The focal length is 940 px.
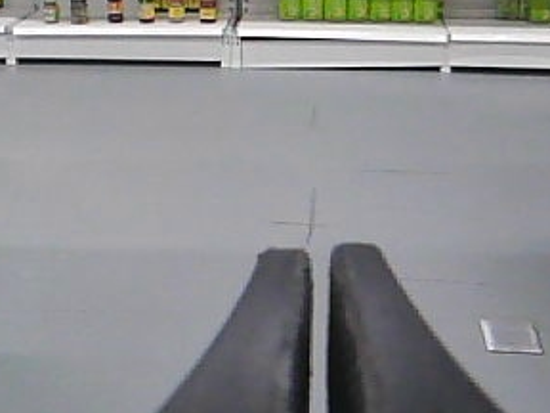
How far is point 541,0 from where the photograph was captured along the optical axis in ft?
13.011

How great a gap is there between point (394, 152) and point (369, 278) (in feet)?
9.643

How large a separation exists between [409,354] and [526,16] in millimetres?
4161

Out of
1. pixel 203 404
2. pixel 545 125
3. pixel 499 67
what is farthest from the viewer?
pixel 499 67

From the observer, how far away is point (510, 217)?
2.554 meters

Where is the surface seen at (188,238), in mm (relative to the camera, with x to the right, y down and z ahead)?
(-221, 77, 2432)

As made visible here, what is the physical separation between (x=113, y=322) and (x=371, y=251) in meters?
1.989

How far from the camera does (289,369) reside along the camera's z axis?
9.0 cm

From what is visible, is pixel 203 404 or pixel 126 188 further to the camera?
pixel 126 188

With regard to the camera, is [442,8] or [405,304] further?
[442,8]

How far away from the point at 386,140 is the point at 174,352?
1.389 meters

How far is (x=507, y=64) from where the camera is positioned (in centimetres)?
386.8

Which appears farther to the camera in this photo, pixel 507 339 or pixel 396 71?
pixel 396 71

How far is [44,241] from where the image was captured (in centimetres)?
242.5

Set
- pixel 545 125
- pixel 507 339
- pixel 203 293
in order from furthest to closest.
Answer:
pixel 545 125 → pixel 203 293 → pixel 507 339

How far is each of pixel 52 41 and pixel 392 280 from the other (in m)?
4.003

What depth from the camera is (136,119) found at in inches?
130.73

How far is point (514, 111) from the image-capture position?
3.426m

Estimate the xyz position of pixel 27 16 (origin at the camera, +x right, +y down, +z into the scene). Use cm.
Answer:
(-108.9, -83.4, 413.0)

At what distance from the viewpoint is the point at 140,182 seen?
278.4 cm

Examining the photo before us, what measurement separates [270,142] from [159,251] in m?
0.838

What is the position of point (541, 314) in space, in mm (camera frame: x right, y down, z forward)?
(575, 232, 2080)

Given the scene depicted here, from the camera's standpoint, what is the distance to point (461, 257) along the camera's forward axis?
2.329 metres
